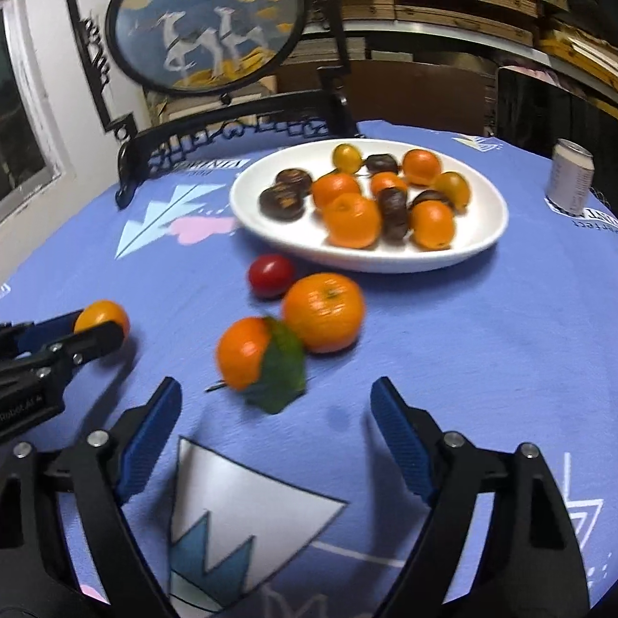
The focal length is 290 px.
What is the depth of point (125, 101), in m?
1.039
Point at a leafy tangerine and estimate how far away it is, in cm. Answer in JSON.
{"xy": [244, 352], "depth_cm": 13.1}
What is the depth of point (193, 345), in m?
0.182
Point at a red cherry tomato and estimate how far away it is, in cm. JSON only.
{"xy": [270, 272], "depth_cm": 18.4}
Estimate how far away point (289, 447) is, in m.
0.128
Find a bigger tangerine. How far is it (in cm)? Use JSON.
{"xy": [323, 310], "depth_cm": 14.4}
